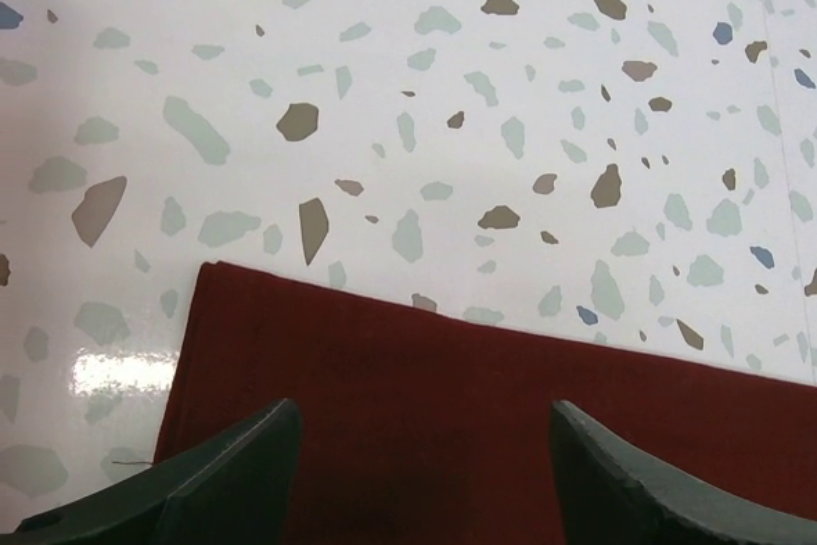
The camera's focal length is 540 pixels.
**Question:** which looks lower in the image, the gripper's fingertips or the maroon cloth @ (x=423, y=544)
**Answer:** the maroon cloth @ (x=423, y=544)

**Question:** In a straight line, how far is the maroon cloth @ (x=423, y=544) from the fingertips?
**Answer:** about 7.3 cm

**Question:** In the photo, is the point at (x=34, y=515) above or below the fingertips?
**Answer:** below

